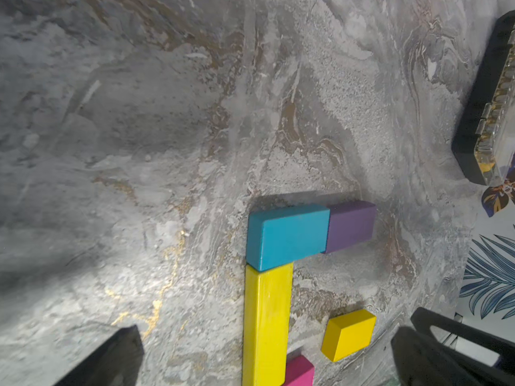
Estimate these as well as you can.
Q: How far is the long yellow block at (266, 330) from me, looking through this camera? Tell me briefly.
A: Depth: 17.0 cm.
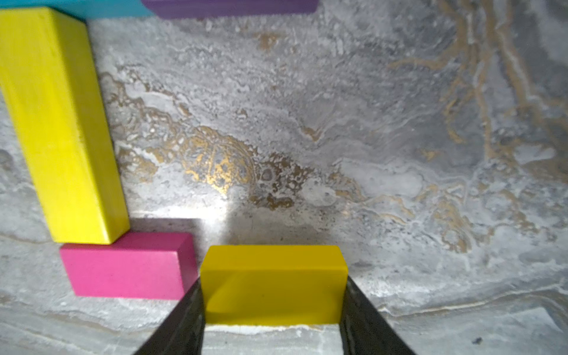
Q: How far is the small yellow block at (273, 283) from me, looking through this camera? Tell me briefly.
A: Depth: 8.3 cm.
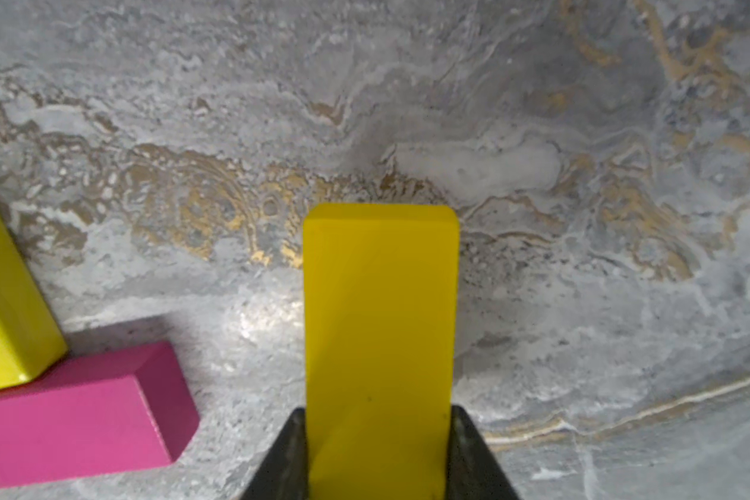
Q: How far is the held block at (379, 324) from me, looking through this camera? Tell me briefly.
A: Depth: 8.0 cm.
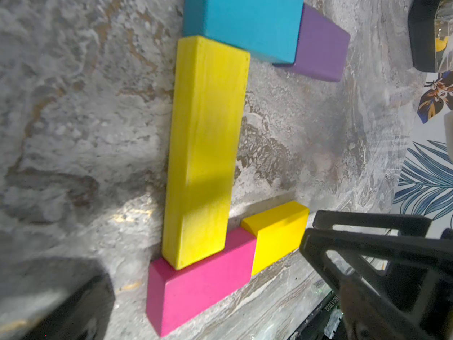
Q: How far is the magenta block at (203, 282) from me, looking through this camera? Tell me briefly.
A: Depth: 11.6 cm.
